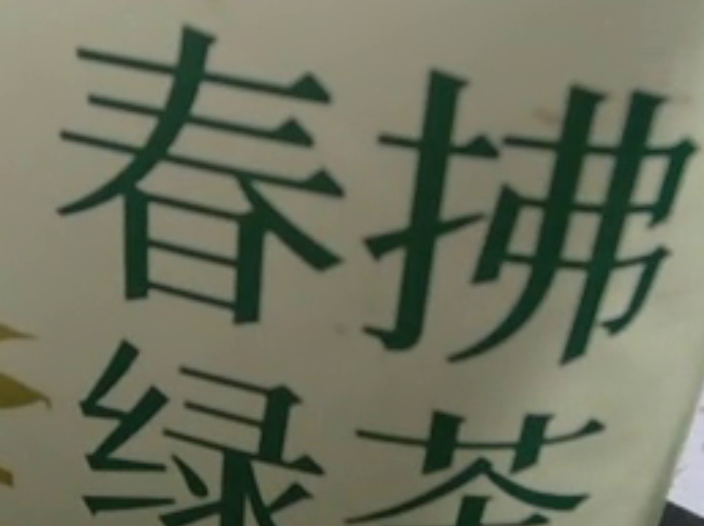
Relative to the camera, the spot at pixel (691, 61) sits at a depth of 4.8 centimetres.
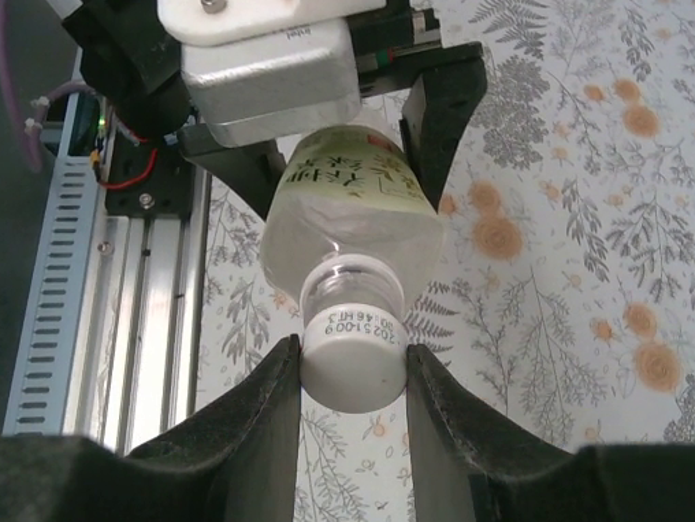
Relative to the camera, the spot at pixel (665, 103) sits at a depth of 56.6 centimetres.
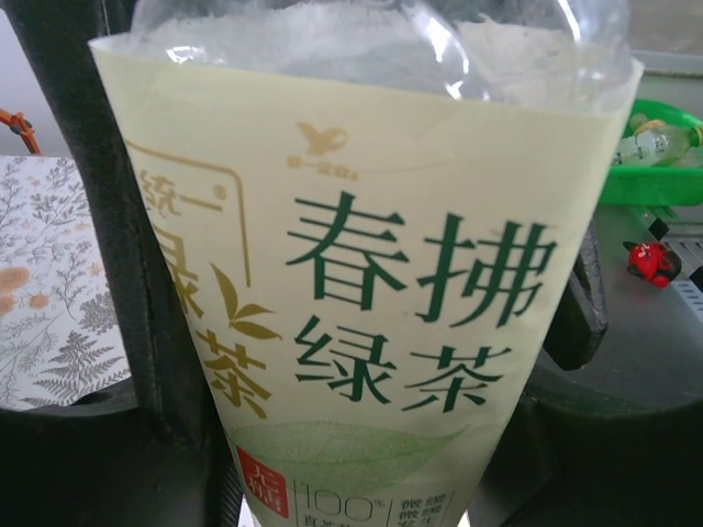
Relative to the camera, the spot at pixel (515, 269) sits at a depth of 5.2 centimetres.
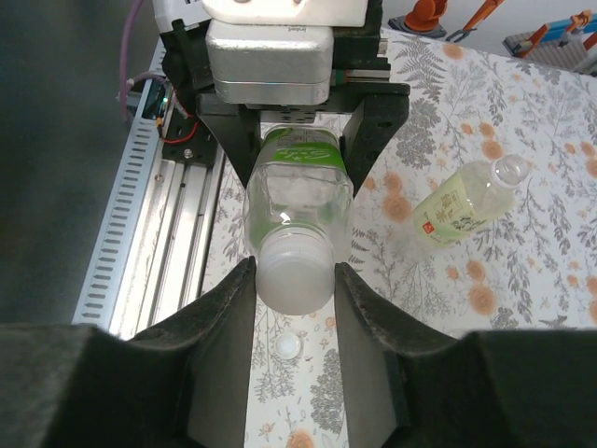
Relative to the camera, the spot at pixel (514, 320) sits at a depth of 50.7 centimetres.
